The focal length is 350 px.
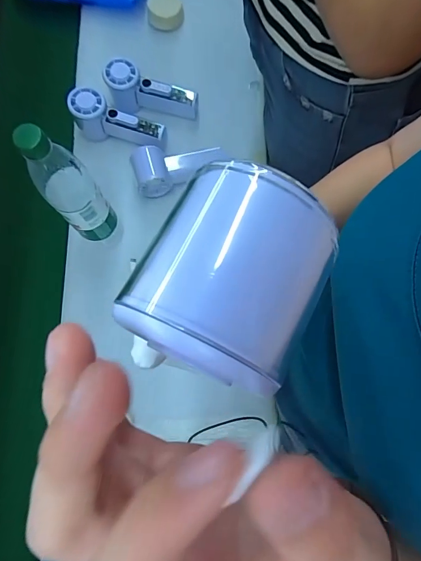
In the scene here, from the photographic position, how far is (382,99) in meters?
0.428

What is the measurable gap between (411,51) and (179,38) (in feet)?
2.064

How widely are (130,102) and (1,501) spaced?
123.9cm

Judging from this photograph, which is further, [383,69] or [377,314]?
[383,69]

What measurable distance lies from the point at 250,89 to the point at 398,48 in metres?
0.411

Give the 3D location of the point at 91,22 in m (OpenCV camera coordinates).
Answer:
(-0.226, -0.491, 0.783)

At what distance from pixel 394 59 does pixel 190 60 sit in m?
0.598

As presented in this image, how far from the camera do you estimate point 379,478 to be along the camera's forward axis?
0.155 meters

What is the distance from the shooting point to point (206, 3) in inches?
31.26

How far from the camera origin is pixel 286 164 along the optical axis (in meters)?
0.559

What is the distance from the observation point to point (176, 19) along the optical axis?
0.716 meters

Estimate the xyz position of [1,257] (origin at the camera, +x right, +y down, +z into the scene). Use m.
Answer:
(-0.482, -0.043, 0.873)

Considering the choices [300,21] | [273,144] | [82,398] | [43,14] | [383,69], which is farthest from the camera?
[43,14]

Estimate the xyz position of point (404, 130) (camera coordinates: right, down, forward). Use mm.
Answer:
(168, -126, 309)

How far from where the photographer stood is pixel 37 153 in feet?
1.318

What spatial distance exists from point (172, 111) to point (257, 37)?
0.200 metres

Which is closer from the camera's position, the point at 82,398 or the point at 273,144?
the point at 82,398

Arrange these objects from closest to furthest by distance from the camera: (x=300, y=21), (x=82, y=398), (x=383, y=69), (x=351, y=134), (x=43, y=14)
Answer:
(x=82, y=398), (x=383, y=69), (x=300, y=21), (x=351, y=134), (x=43, y=14)

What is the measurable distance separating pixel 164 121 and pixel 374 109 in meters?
0.376

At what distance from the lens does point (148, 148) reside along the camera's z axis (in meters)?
0.581

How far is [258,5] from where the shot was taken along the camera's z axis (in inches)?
18.16

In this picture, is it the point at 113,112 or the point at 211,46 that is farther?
the point at 211,46

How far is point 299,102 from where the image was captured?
47.3 centimetres
